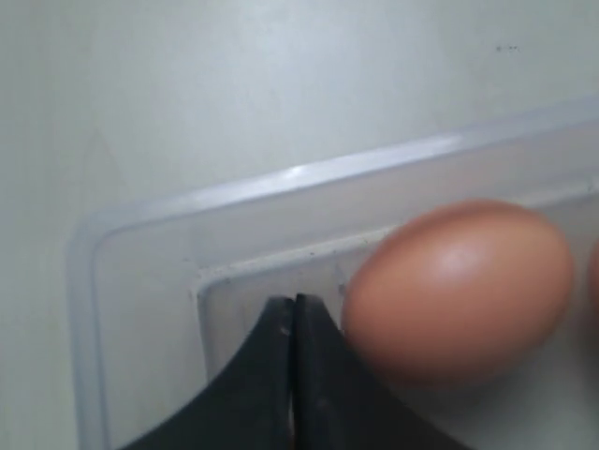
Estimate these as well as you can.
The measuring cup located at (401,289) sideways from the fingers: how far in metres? This photo doesn't show any measuring cup.
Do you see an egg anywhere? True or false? true
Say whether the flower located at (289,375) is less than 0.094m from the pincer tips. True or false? I can't answer that: there isn't a flower in the photo.
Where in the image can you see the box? (281,178)
